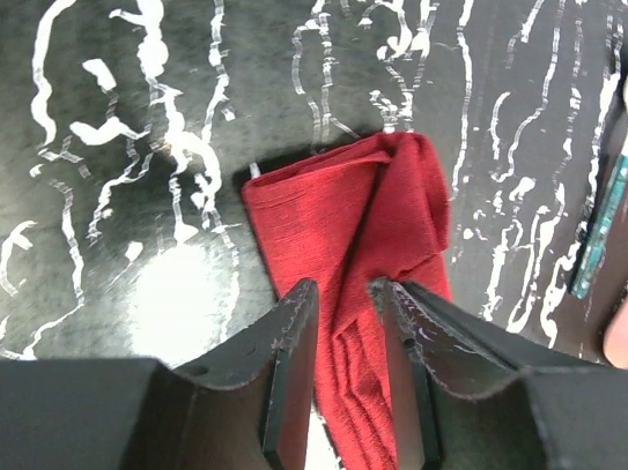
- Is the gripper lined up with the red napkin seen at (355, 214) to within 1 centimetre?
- No
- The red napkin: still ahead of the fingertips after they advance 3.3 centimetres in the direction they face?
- Yes
